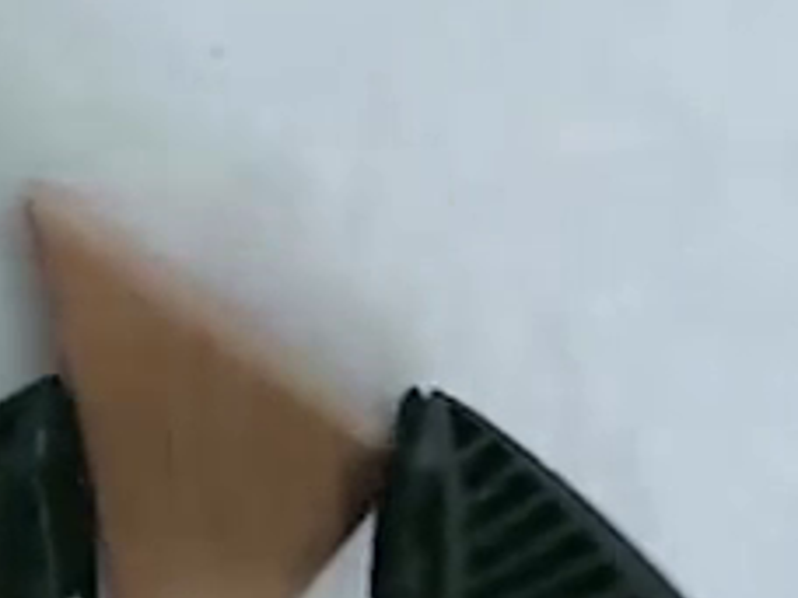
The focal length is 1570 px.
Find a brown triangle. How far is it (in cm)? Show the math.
Location: (232, 477)
Edge pixels: (95, 485), (362, 431)
Size in the image = √((362 - 95)² + (485 - 431)²) = 272 px
Physical size ≈ 2.1 cm
Distance from the camera = focal length × physical size / size in the image = 1570 × 2.1 / 272 = 12.1 cm
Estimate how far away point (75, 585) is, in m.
0.120
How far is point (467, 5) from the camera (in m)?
0.118
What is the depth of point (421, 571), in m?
0.111
